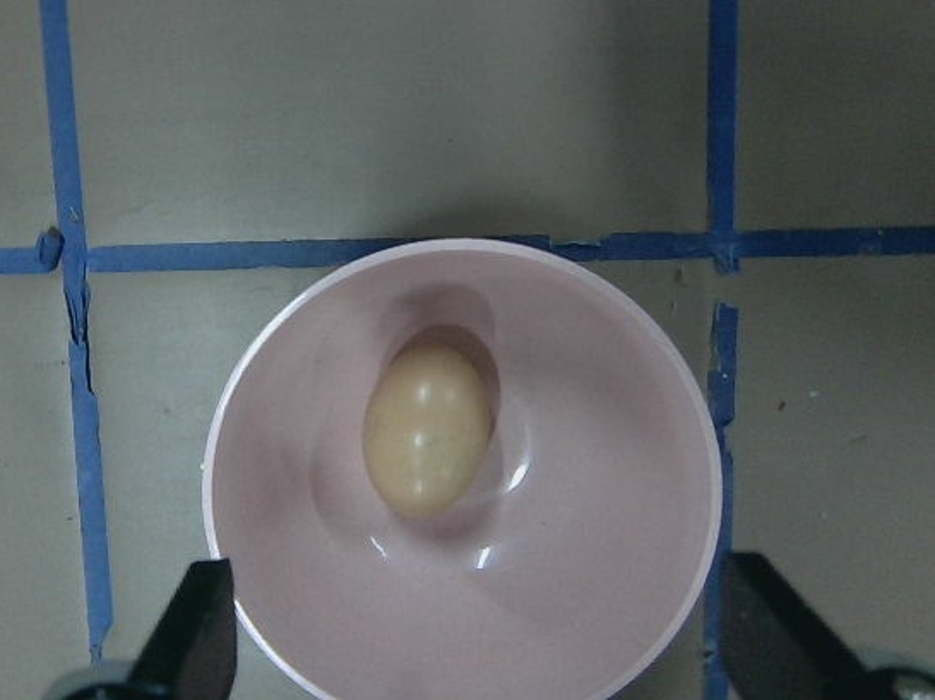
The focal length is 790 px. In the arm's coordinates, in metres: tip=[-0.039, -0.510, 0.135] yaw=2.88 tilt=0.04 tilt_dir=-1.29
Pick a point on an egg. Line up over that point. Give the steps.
Egg: at (428, 413)
Spot straight below the gripper: (455, 445)
Error right in the image ≈ -0.009 m
Error up in the image ≈ 0.010 m
Image right, in the arm's axes = (cos(yaw), sin(yaw)) = (cos(2.88), sin(2.88)) = (-0.966, 0.259)
Image up, in the arm's axes = (-sin(yaw), cos(yaw)) = (-0.259, -0.966)
Move = error right * image right + error up * image up = -0.009 * (-0.966, 0.259) + 0.010 * (-0.259, -0.966) = (0.006, -0.012) m
Goal = tip + move = (-0.039, -0.510) + (0.006, -0.012) = (-0.033, -0.522) m
Length of the move = sqrt(0.006^2 + (-0.012)^2) = 0.013 m
Lined up before moving (within 0.02 m)? 0.013 < 0.02, so yes
